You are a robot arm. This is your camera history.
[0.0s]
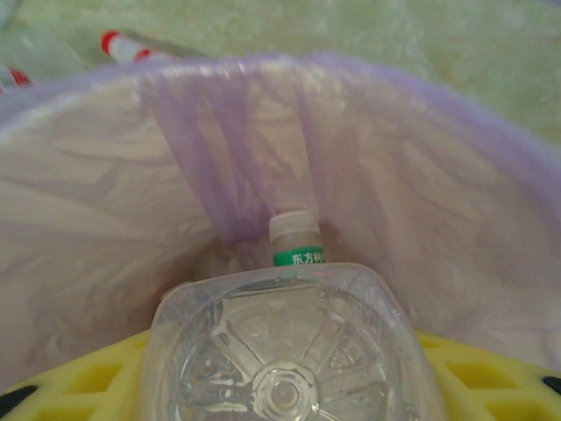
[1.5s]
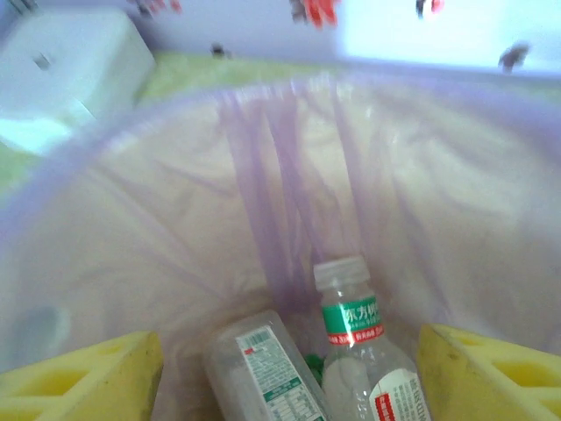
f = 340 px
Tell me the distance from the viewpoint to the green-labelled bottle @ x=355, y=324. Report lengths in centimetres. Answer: 24.1 centimetres
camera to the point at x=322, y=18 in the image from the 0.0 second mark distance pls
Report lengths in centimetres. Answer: 42.8 centimetres
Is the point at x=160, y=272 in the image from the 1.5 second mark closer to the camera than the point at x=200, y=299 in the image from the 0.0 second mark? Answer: no
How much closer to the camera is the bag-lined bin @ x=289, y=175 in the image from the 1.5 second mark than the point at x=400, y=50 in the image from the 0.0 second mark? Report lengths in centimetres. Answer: 23.7 centimetres
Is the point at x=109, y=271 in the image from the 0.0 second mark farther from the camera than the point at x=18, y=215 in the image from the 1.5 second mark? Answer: yes
